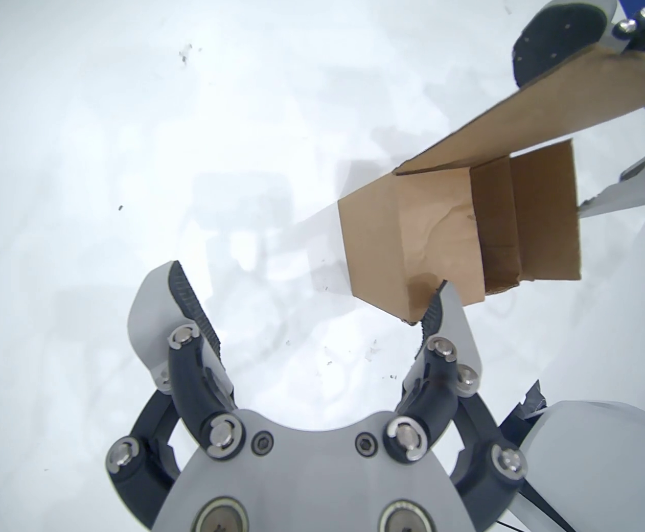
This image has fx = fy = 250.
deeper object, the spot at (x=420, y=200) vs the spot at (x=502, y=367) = The spot at (x=502, y=367).
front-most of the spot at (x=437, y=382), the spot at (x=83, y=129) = The spot at (x=437, y=382).
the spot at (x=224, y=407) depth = 0.06 meters.
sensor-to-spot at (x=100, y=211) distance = 0.15 meters.
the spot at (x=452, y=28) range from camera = 0.22 meters.
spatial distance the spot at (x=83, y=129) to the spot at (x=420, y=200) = 0.21 meters.
